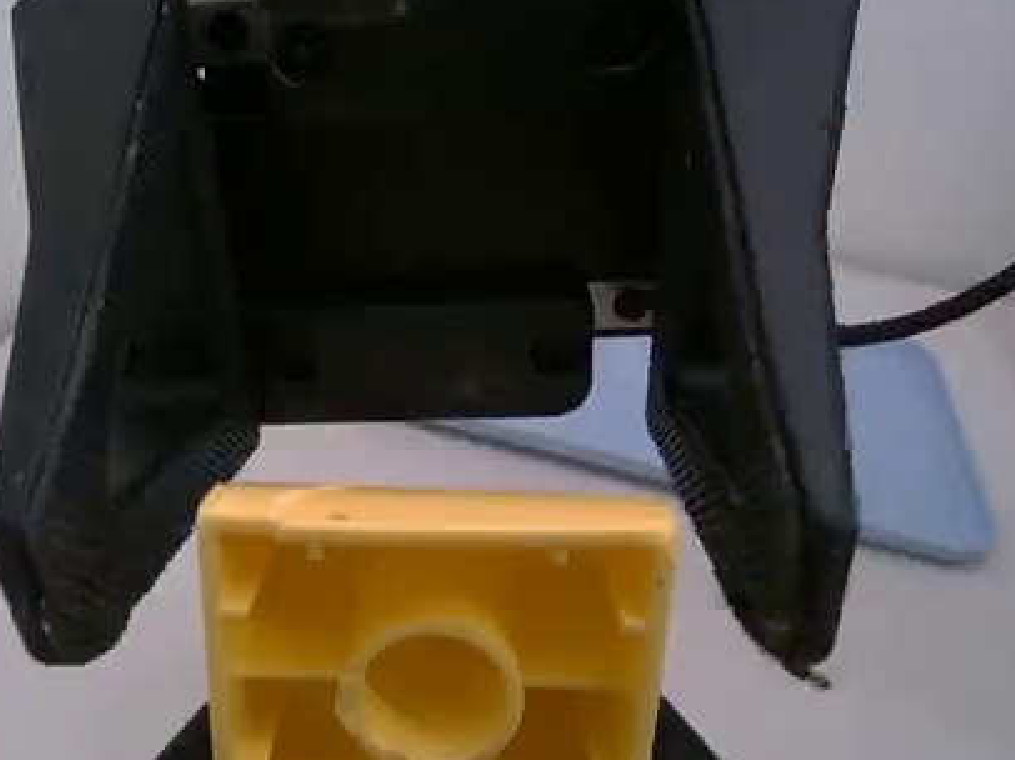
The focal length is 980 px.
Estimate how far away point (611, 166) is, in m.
0.132
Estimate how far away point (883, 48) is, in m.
0.803
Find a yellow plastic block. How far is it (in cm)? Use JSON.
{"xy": [436, 663], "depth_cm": 7.3}
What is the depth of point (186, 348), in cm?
12.1
